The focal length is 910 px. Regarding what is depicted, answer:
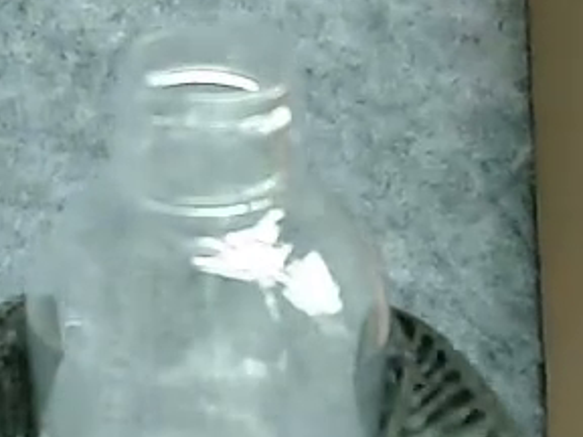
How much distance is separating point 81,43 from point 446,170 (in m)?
0.101

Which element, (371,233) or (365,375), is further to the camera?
(371,233)

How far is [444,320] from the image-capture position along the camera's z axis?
0.239 metres

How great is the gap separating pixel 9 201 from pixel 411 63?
0.113m

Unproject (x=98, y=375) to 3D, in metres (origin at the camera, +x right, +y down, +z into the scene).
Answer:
(-0.026, 0.021, 0.124)

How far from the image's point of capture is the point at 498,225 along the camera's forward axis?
24.8 cm

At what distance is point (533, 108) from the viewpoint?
0.830ft

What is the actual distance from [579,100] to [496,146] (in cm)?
2.8

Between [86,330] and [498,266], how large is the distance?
14.7 cm

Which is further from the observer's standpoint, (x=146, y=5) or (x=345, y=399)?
(x=146, y=5)

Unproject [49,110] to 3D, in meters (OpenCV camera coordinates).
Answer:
(-0.061, -0.027, 0.224)

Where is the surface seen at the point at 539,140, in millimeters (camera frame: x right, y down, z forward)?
(65, -21, 249)

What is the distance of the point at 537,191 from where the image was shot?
0.249 meters

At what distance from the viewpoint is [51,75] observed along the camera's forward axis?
0.226m

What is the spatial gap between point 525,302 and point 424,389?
0.139 metres

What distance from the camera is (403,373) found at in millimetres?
117

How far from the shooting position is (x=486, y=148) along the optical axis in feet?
0.824

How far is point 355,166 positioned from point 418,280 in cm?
3.3

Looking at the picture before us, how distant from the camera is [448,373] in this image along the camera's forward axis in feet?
0.379

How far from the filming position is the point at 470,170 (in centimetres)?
24.9
